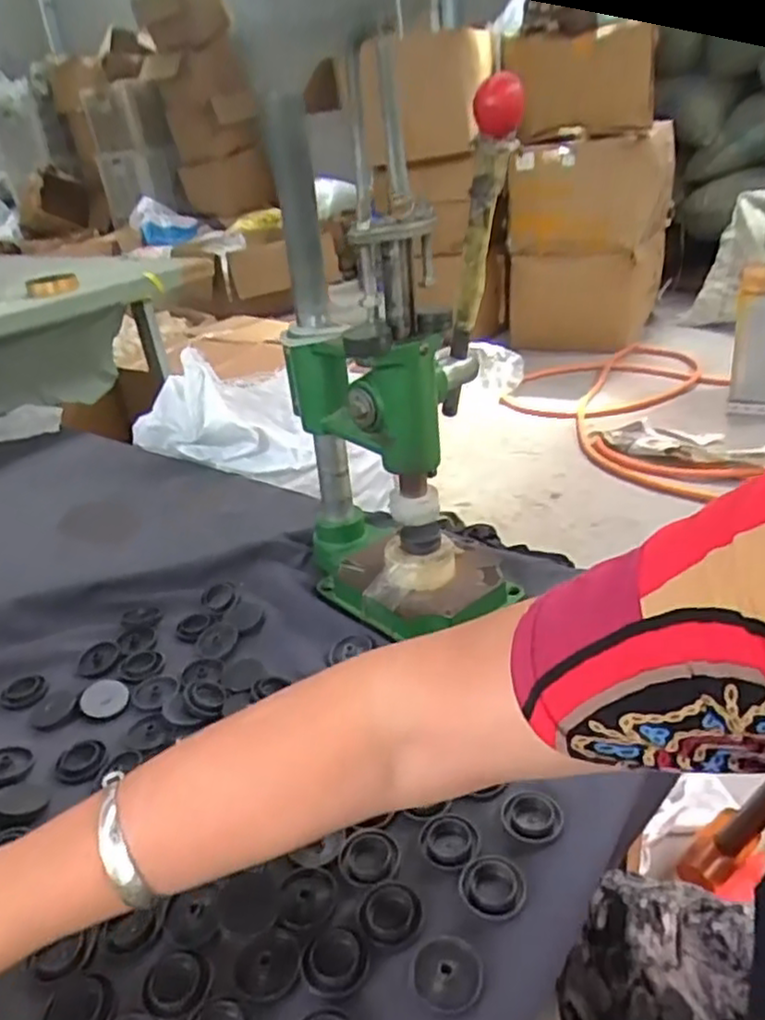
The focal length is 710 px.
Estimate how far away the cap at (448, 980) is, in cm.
33.9
